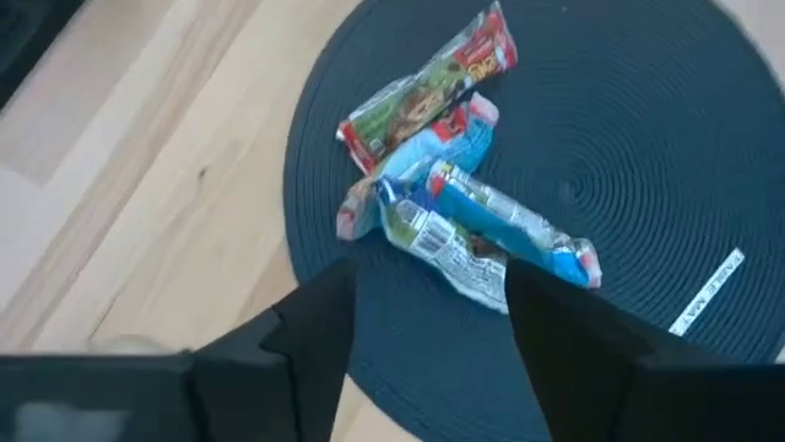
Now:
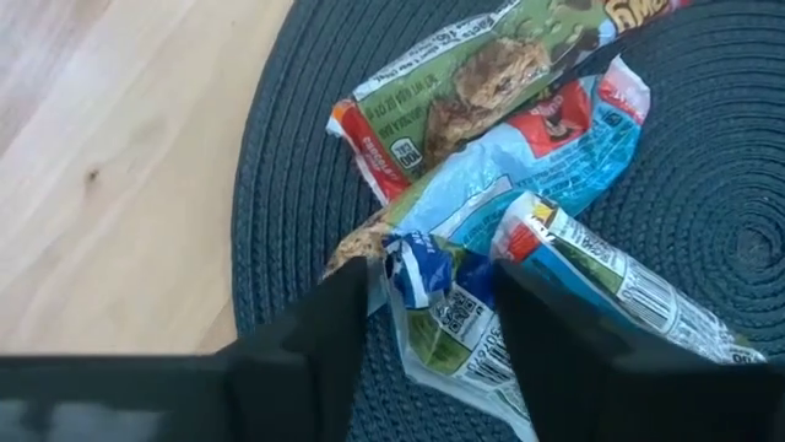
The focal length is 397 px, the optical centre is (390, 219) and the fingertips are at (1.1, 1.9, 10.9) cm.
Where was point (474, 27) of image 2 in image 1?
[406, 82]
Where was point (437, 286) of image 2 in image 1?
[400, 199]
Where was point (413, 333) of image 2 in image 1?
[390, 220]
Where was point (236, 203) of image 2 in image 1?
[285, 184]
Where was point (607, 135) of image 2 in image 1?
[477, 130]
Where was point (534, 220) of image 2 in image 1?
[443, 172]
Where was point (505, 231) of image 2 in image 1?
[431, 180]
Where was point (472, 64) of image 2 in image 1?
[406, 99]
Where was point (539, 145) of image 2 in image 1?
[444, 137]
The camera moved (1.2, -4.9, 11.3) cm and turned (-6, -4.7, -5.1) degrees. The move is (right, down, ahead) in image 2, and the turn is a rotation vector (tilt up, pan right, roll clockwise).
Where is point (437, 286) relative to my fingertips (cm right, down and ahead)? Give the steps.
Match in image 1: (400, 199)
Lens distortion: small
With the camera's turn undone = (400, 199) rotated by (6, 4.7, 5.1) degrees = (437, 159)
Disparity in y = 159 - 286 = -127 px
Pixels from centre = 159 - 219 = -60 px
Depth = (focal length · move down - pixels from centre · move ahead) / disparity = (397 · (-4.9) - (-60) · 11.3) / (-127) = (-1945.3 - (-678)) / (-127) = -1267.3 / (-127) = 10.0 cm
Right of the camera = (x - centre x) · depth / focal length = (437 - 390) · 10.0 / 397 = 1.2 cm
Down from the camera = (y - centre y) · depth / focal length = (286 - 219) · 10.0 / 397 = 1.7 cm
Offset = (right, down, depth) - fingertips = (1.2, 1.7, 10.0) - (1.1, 1.9, 10.9) = (0.1, -0.2, -0.9) cm
Between the fingers? yes
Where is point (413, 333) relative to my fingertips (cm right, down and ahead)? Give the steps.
Match in image 1: (390, 220)
Lens distortion: small
With the camera's turn undone = (390, 220) rotated by (6, 4.7, 5.1) degrees = (424, 180)
Disparity in y = 180 - 333 = -153 px
Pixels from centre = 180 - 219 = -39 px
Depth = (focal length · move down - pixels from centre · move ahead) / disparity = (397 · (-4.9) - (-39) · 11.3) / (-153) = (-1945.3 - (-440.7)) / (-153) = -1504.6 / (-153) = 9.8 cm
Right of the camera = (x - centre x) · depth / focal length = (413 - 390) · 9.8 / 397 = 0.6 cm
Down from the camera = (y - centre y) · depth / focal length = (333 - 219) · 9.8 / 397 = 2.8 cm
Offset = (right, down, depth) - fingertips = (0.6, 2.8, 9.8) - (1.1, 1.9, 10.9) = (-0.5, 0.9, -1.1) cm
Between the fingers? yes
